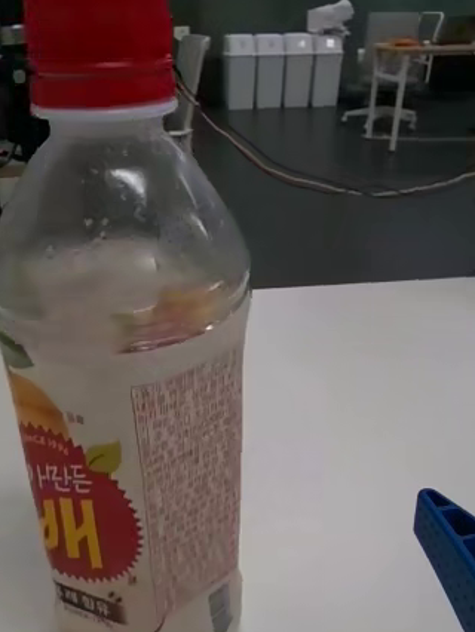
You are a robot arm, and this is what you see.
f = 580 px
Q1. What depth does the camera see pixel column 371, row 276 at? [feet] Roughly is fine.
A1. 9

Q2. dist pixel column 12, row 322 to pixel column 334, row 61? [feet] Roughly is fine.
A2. 23

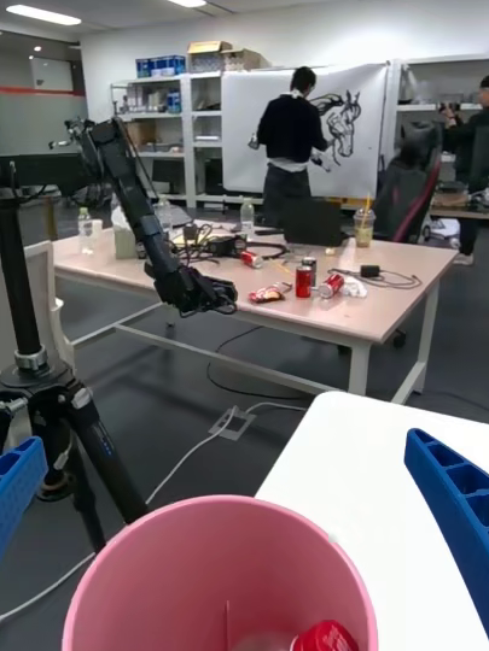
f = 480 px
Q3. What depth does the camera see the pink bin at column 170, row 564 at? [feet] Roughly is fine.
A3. 1

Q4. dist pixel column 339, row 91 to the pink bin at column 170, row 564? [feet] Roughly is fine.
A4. 20

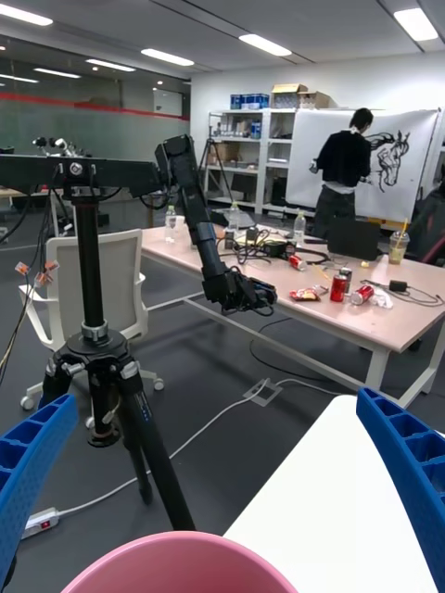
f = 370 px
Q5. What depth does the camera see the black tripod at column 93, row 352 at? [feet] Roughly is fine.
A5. 2

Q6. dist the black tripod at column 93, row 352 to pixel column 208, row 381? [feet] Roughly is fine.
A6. 5

